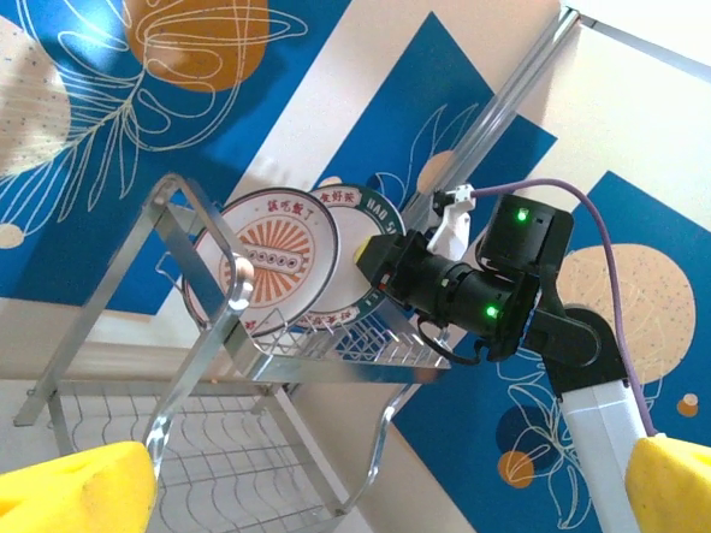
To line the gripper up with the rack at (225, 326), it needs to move 13.9 centimetres to the left.
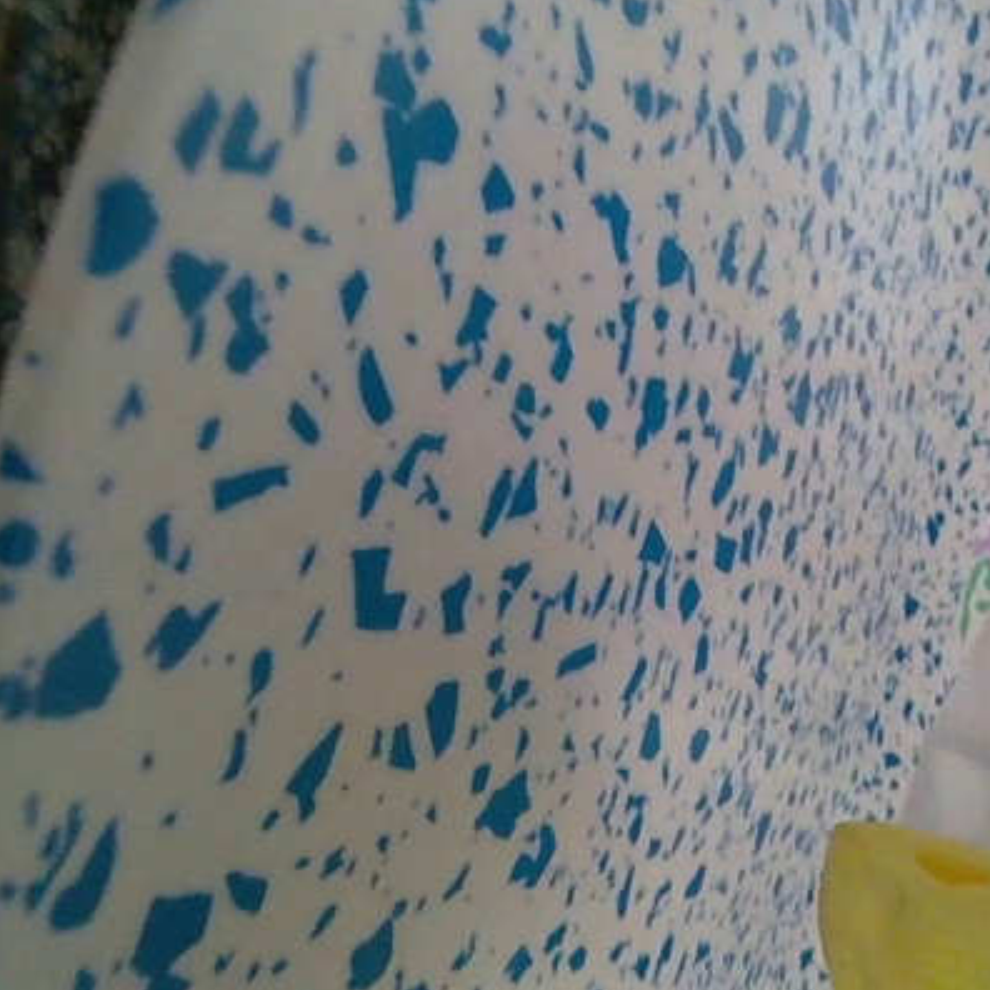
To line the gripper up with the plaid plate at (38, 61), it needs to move 3.9 centimetres to the left.
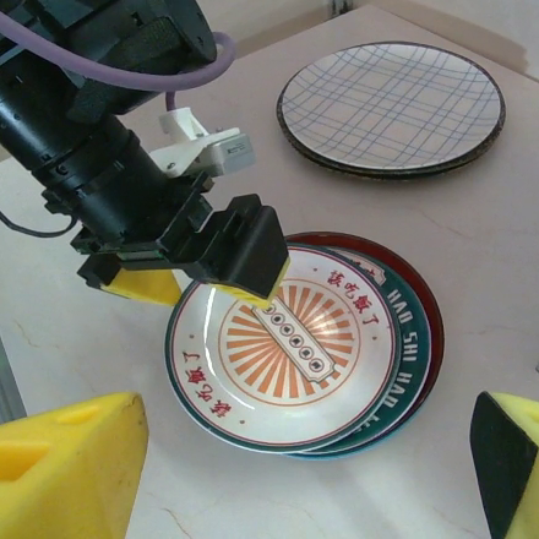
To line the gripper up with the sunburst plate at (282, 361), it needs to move 2.0 centimetres to the left.
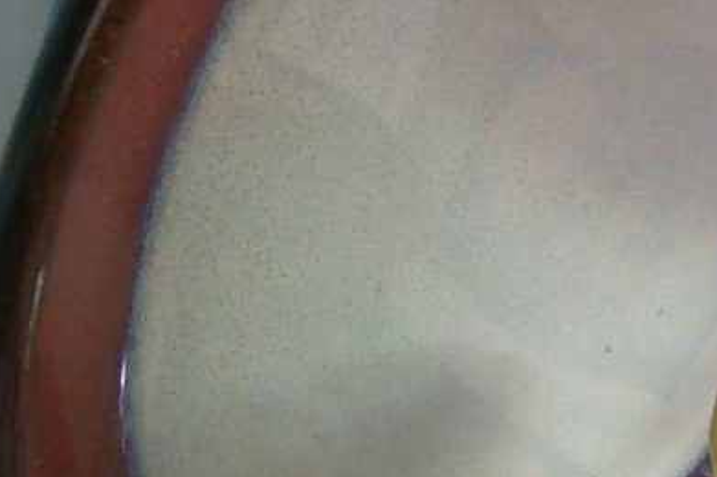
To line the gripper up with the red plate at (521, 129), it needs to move 1.8 centimetres to the right.
